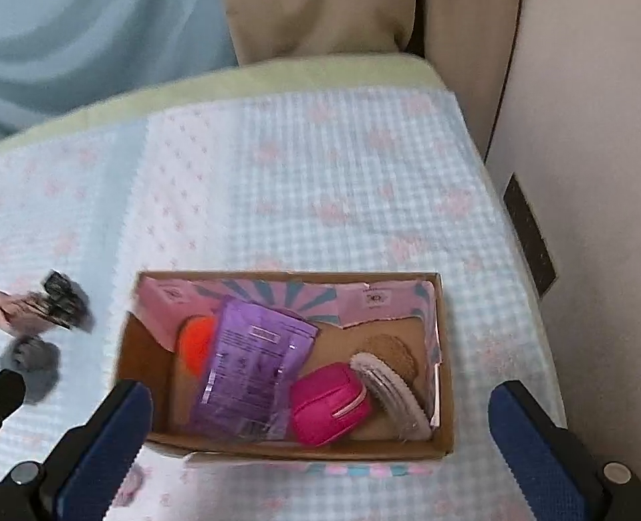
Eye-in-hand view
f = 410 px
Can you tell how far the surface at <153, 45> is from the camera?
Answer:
The camera is separated from the surface at <153, 45> by 89.2 cm.
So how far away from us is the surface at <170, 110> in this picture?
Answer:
Seen from the camera, the surface at <170, 110> lies at a depth of 69.4 cm.
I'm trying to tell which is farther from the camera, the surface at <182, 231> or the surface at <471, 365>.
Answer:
Checking the surface at <182, 231> against the surface at <471, 365>, the farther from the camera turns out to be the surface at <182, 231>.
